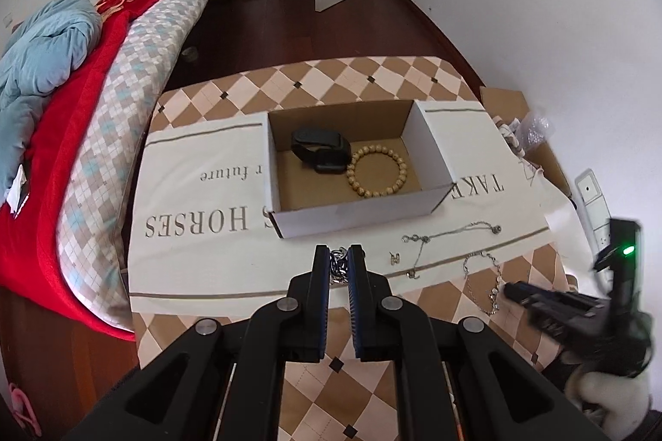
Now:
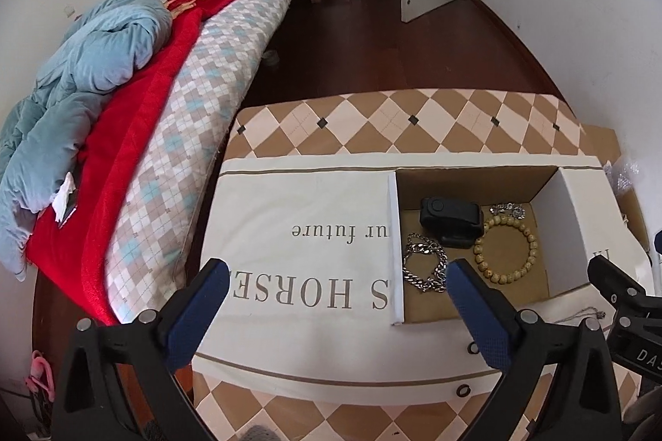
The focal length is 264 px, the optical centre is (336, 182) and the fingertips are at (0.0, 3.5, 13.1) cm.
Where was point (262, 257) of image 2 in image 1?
[179, 201]
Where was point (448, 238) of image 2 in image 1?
[322, 166]
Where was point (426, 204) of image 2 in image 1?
[294, 136]
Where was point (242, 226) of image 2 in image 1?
[163, 180]
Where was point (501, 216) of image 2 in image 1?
[369, 146]
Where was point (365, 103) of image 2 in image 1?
[259, 77]
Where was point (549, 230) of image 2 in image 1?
[418, 156]
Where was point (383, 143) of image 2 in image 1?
[270, 104]
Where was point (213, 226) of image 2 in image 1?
[140, 185]
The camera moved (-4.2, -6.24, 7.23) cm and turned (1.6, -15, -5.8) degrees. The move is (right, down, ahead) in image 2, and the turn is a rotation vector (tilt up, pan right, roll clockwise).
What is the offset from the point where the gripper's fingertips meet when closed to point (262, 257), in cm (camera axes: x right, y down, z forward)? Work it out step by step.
In image 1: (179, 201)
Lens distortion: too large to triangulate
Depth ≈ 26.0 cm
Right of the camera ≈ -7.7 cm
Down from the camera ≈ 7.8 cm
From the fingertips = (right, down, depth) − fingertips = (-7.7, 7.8, 26.0) − (0.0, 3.5, 13.1) = (-7.7, 4.3, 12.9) cm
Would the fingertips close on that exact spot? no
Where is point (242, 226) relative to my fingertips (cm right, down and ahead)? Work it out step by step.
In image 1: (163, 180)
Lens distortion: too large to triangulate
Depth ≈ 28.2 cm
Right of the camera ≈ -10.6 cm
Down from the camera ≈ 4.9 cm
From the fingertips = (right, down, depth) − fingertips = (-10.6, 4.9, 28.2) − (0.0, 3.5, 13.1) = (-10.6, 1.4, 15.1) cm
Would the fingertips close on that exact spot? no
